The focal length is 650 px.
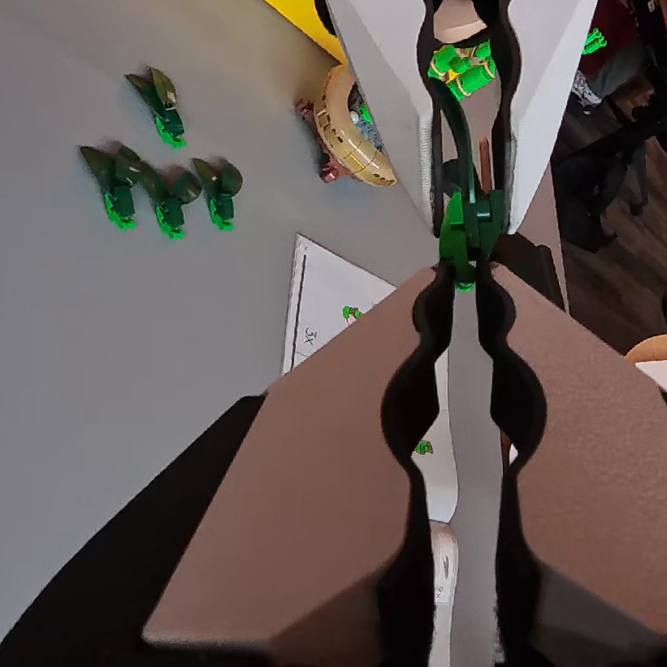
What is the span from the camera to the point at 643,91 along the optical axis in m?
3.540

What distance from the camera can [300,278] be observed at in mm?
509

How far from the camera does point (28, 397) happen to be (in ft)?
1.194

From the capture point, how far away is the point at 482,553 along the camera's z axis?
55.1cm

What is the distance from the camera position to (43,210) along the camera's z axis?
39.9 centimetres

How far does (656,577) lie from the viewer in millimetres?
64

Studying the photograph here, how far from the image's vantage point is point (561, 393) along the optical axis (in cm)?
9.0

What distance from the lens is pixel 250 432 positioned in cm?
9.4

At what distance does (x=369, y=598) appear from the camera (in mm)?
69
